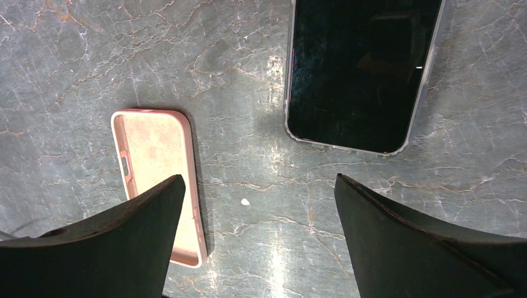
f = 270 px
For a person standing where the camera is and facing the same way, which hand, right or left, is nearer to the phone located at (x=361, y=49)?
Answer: right
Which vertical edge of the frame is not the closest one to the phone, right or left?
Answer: left
